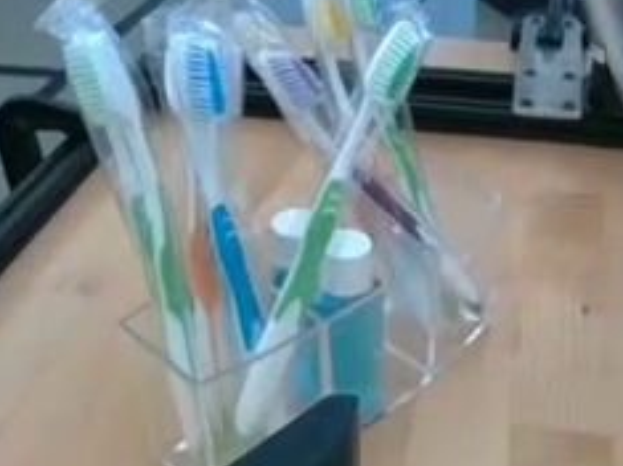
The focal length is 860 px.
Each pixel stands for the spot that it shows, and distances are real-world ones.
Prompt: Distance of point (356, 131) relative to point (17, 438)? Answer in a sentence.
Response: Measured point to point, point (17, 438) and point (356, 131) are 0.216 m apart.

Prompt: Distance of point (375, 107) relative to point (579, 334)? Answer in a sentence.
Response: Measured point to point, point (579, 334) and point (375, 107) are 0.190 m apart.

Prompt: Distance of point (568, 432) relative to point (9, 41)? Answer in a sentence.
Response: Measured point to point, point (9, 41) and point (568, 432) are 2.989 m apart.

